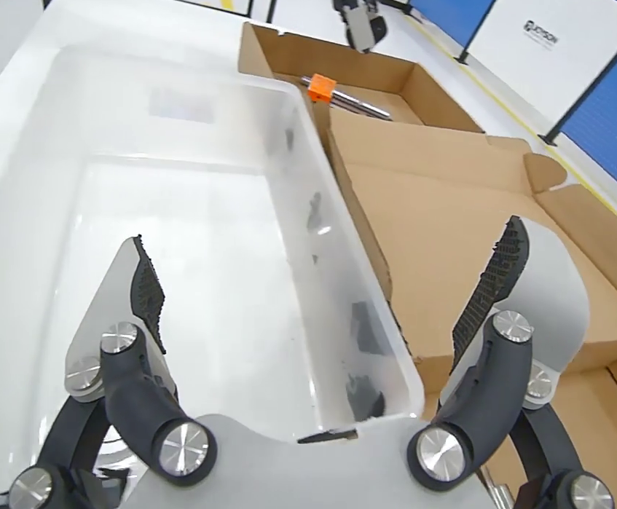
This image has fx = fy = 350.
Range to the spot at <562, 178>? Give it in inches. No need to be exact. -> 16 in
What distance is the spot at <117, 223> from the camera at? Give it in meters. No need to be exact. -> 0.29 m
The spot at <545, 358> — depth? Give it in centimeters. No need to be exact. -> 8 cm
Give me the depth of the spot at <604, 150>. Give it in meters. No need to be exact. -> 2.30 m
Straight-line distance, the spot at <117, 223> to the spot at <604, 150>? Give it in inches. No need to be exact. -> 122 in
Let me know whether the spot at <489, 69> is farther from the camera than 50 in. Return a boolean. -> true
